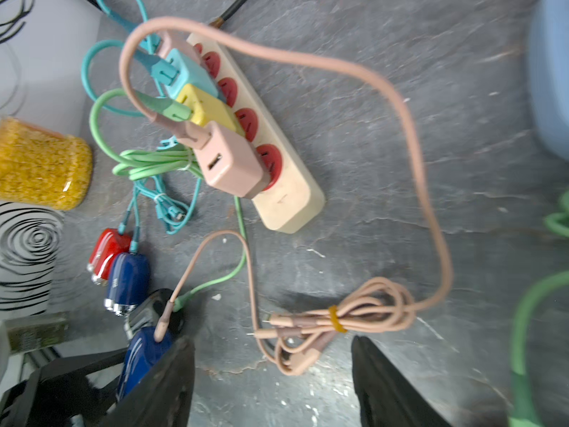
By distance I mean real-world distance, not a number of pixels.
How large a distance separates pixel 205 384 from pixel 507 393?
232mm

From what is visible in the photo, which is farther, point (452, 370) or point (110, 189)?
point (110, 189)

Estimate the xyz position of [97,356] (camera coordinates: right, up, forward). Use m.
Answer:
(-0.163, -0.116, 0.200)

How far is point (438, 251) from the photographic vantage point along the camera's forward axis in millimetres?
156

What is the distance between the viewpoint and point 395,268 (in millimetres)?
166

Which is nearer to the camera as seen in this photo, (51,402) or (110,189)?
(51,402)

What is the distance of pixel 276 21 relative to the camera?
247 mm

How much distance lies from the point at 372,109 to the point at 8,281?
0.728 metres

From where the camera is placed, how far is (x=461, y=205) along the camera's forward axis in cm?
15.2

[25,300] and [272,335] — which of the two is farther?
[25,300]

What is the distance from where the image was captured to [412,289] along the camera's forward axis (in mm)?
160

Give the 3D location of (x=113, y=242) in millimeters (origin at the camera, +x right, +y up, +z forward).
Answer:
(-231, -37, 311)

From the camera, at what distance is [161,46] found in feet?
0.657

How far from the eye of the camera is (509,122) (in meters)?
0.146

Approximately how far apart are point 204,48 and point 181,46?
58mm

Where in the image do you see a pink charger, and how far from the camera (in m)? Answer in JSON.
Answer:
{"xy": [231, 163], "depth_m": 0.146}

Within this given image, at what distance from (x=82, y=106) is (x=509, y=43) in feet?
2.451

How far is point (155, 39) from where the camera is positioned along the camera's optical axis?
0.195m
